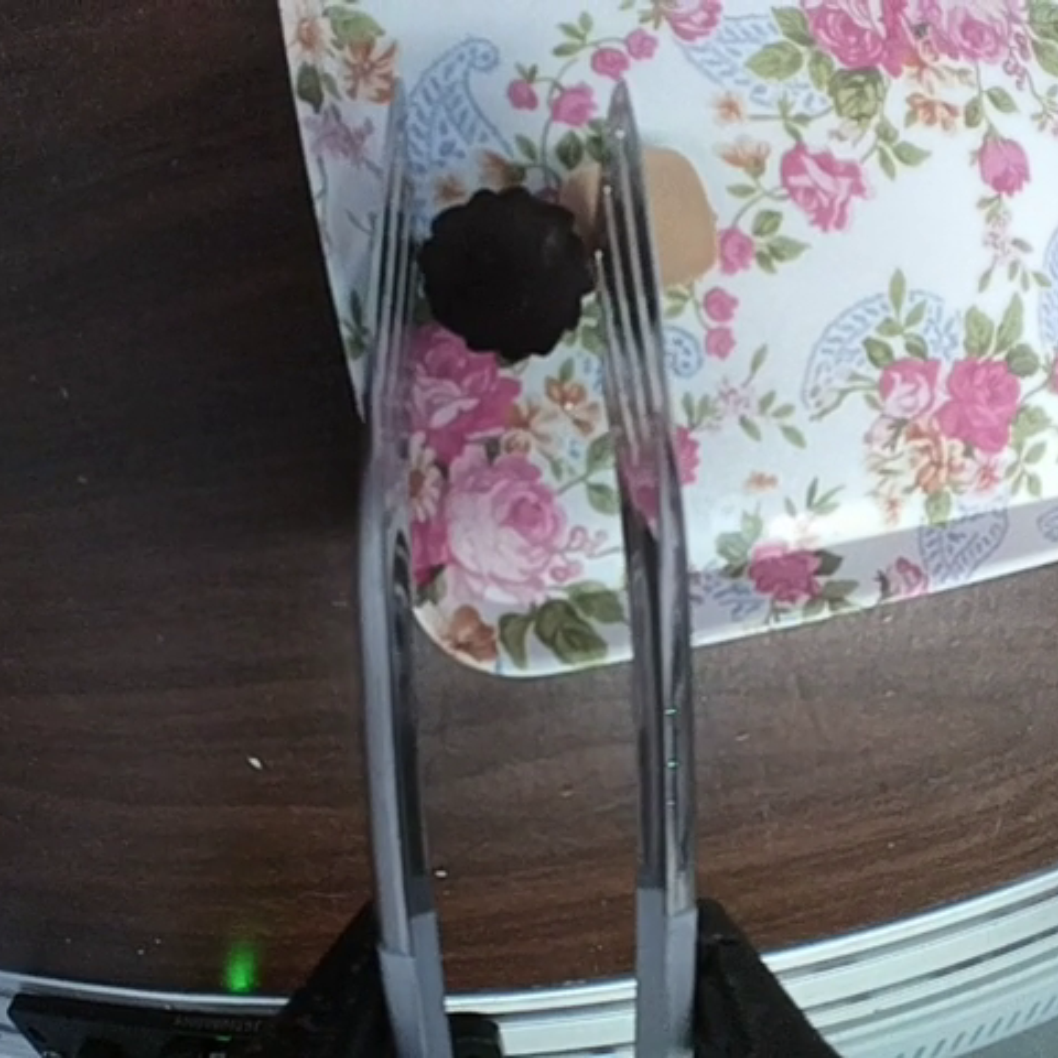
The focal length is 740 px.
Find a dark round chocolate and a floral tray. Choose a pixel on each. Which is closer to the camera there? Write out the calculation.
Dark round chocolate: at (505, 270), depth: about 11.6 cm
Floral tray: at (942, 353), depth: about 14.7 cm
Compare the depths: 11.6 < 14.7
Answer: dark round chocolate
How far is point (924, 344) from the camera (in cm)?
14.6
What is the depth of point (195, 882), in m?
0.192
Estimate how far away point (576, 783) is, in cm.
18.4
